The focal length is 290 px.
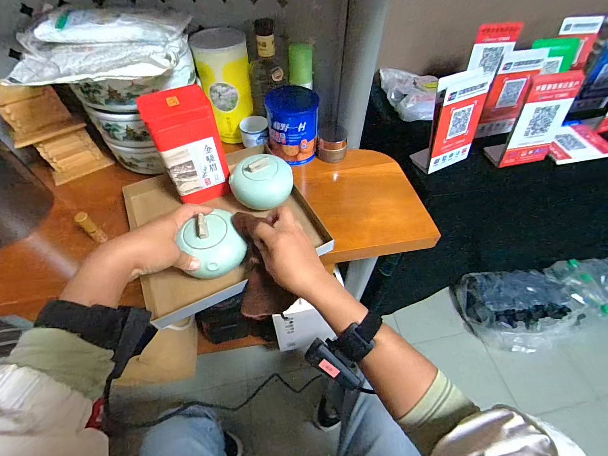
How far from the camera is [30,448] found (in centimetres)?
19.1

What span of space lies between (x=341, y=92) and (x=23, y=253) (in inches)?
25.88

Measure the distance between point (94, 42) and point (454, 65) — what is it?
766 millimetres

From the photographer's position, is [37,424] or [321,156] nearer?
[37,424]

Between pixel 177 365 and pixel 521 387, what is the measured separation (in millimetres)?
1180

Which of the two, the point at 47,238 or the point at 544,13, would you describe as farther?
the point at 544,13

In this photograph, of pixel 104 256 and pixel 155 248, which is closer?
pixel 104 256

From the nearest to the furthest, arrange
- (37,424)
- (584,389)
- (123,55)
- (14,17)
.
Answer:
(37,424) → (123,55) → (14,17) → (584,389)

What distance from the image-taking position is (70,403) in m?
0.219

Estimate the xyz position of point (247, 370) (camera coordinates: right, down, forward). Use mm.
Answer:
(-205, 516, 1048)

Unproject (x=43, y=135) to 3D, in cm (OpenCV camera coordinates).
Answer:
(-46.5, -16.5, 51.8)

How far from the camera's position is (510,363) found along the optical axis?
1063mm

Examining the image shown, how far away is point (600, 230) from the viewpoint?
3.588ft

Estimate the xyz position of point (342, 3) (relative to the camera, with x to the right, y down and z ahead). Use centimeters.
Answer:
(6.4, -37.6, 48.6)

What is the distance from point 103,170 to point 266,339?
0.753m

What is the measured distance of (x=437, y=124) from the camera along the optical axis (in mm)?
528

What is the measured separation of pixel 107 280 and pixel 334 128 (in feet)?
1.594

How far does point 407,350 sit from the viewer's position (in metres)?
0.332

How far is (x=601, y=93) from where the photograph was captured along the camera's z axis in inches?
27.80

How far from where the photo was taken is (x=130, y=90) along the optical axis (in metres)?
0.443

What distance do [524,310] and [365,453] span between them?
2.967 feet

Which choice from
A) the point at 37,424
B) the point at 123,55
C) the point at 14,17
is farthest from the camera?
the point at 14,17

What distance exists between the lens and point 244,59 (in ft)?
1.820
